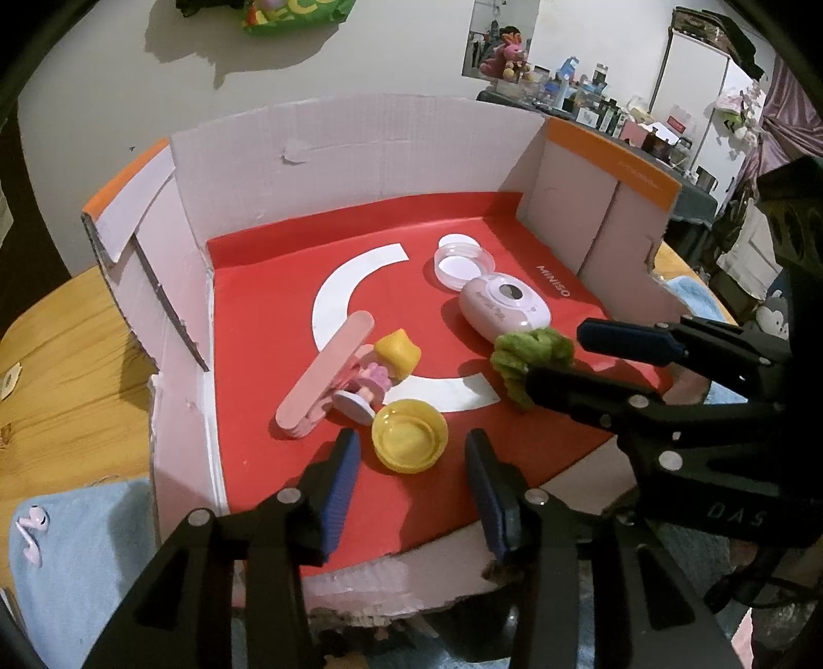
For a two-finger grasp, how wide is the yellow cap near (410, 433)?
I'd estimate 1.2 inches.
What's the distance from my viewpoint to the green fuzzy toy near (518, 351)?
Estimated at 5.4 inches.
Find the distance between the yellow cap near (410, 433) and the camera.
Approximately 5.0 inches.
